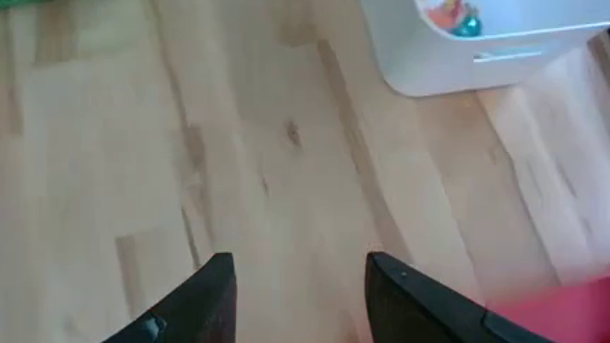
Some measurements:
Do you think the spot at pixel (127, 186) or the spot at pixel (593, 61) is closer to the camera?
spot at pixel (127, 186)

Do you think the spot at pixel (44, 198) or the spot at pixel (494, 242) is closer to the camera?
spot at pixel (44, 198)

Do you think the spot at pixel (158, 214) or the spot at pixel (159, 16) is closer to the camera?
spot at pixel (158, 214)

